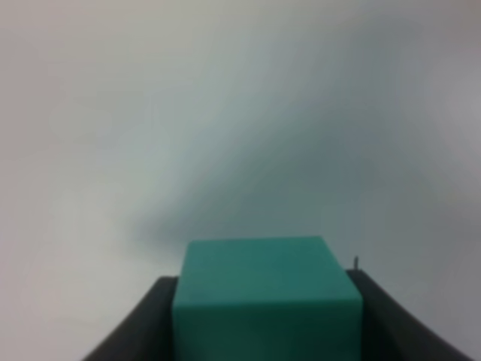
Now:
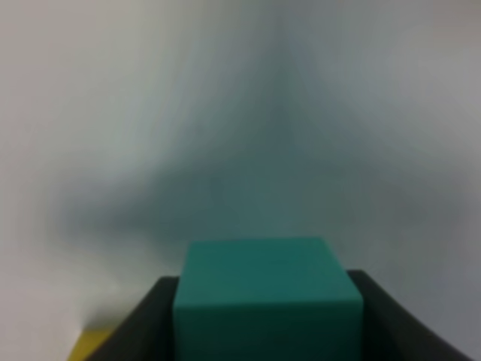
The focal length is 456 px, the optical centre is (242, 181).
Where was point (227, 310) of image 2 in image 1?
moved
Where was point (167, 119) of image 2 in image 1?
out of view
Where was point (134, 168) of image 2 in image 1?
out of view
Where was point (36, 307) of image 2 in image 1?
out of view
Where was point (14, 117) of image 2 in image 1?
out of view
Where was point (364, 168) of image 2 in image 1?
out of view
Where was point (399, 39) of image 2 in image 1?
out of view
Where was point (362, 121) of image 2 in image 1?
out of view
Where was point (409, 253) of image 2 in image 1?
out of view
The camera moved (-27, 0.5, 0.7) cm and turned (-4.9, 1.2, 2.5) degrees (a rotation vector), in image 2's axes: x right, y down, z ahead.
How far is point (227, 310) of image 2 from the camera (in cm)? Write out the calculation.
Match in image 1: it moved, so can't triangulate
Depth ≈ 10.4 cm
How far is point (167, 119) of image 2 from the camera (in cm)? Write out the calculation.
Match in image 1: out of view, so can't triangulate
Depth ≈ 15.8 cm
